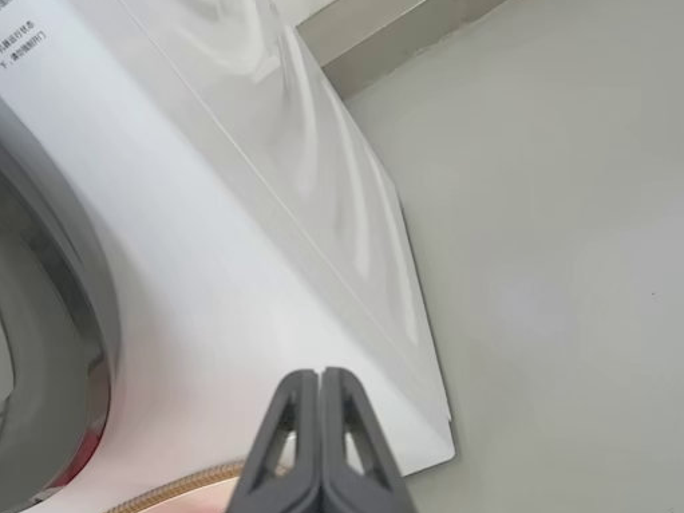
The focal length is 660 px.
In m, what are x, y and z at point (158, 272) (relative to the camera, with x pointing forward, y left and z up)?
(0.404, 0.115, -0.010)

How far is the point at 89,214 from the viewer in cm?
37.3

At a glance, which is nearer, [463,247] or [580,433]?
[580,433]

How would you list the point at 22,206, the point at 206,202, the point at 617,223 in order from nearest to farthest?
the point at 22,206, the point at 206,202, the point at 617,223

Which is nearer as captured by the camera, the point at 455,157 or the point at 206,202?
the point at 206,202

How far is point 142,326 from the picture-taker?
1.416 feet

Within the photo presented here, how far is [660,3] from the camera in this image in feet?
2.788

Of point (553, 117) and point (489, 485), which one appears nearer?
point (489, 485)

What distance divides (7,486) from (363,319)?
0.991 ft

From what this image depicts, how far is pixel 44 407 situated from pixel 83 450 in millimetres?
53

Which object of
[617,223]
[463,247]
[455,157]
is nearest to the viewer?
[617,223]

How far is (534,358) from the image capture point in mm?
610

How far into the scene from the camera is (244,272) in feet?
1.347

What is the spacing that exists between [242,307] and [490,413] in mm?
280

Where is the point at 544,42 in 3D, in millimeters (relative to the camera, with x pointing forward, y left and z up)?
(930, -275, 293)

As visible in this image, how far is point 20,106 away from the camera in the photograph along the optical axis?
330 millimetres

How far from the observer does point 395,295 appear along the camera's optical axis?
0.609 metres

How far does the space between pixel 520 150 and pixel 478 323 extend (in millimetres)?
252

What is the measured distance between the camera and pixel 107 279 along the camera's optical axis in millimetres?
403

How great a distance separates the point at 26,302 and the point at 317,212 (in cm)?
22.3

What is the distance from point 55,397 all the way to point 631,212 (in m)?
0.546

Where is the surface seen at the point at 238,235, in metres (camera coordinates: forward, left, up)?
(0.393, 0.062, 0.013)

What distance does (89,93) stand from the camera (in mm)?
329
